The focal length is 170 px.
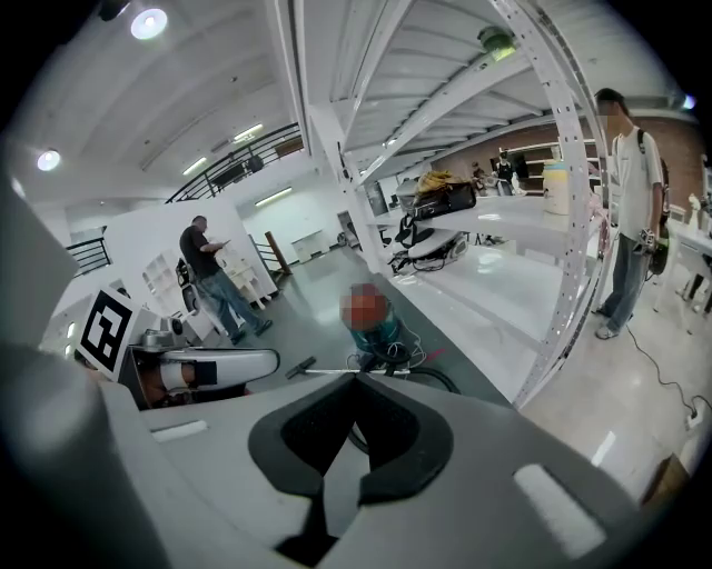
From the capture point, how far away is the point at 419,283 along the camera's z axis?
6.403 feet

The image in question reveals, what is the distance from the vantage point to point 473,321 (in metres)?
1.124

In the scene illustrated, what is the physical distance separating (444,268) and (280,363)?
155.3cm

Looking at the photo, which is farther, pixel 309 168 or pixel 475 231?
pixel 309 168

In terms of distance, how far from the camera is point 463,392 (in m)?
0.659

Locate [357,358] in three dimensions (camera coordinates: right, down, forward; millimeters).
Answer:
(6, 466, 1047)

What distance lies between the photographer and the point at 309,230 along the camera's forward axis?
519.0 centimetres

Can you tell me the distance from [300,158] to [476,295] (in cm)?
520.4

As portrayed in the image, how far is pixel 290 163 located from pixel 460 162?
5130 millimetres

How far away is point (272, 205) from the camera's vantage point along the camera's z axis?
15.238 ft

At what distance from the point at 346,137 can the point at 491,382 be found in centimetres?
208.7

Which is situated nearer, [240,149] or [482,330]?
[482,330]

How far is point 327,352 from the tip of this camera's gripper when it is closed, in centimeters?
131.2

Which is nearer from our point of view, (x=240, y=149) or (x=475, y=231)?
(x=475, y=231)

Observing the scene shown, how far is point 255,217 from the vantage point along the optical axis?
15.039 feet

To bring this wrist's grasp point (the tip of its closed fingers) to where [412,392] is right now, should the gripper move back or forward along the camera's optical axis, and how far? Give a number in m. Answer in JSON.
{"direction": "back", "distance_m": 0.029}

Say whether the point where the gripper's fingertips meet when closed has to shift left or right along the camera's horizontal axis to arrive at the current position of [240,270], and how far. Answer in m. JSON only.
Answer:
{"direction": "left", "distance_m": 2.046}

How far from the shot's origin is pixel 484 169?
3618 mm

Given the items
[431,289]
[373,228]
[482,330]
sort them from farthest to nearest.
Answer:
[373,228], [431,289], [482,330]

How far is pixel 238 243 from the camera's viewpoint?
2720 millimetres

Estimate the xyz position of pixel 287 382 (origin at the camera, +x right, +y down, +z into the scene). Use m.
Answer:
(-0.531, 0.736, 1.135)

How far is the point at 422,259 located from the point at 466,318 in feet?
1.966

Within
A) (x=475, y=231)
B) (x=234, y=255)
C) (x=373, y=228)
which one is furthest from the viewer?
(x=234, y=255)

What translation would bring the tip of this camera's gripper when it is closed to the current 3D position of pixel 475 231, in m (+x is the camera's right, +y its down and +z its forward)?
(0.436, -0.254, 0.410)

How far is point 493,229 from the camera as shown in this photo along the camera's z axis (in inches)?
17.27

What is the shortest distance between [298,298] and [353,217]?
1.517 meters

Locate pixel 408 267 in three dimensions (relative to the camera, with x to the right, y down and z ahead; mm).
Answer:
(393, -151, 1231)
